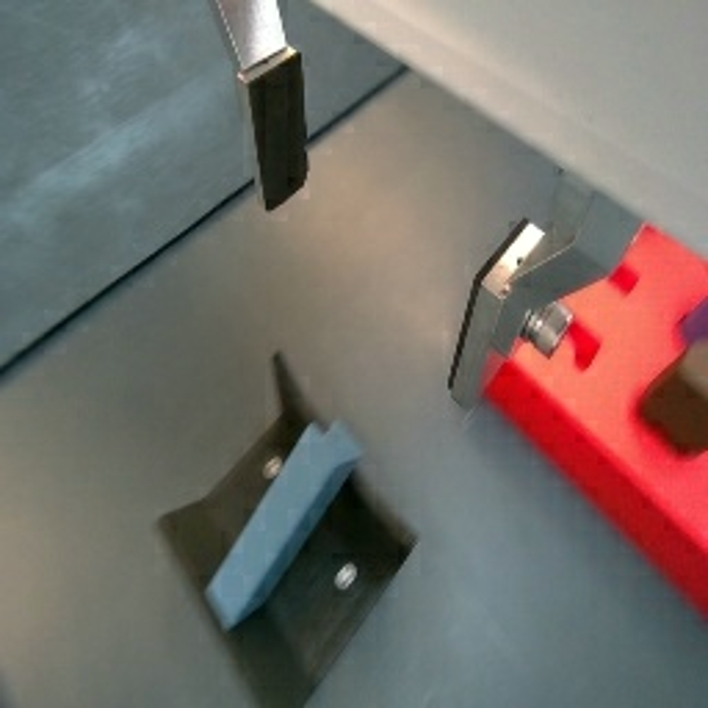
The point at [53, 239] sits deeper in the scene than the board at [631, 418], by 5 cm.
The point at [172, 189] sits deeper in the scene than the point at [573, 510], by 7 cm.
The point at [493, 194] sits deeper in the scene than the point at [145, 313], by 7 cm.
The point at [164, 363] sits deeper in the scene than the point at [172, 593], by 6 cm.
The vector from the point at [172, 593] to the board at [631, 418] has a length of 32 cm.
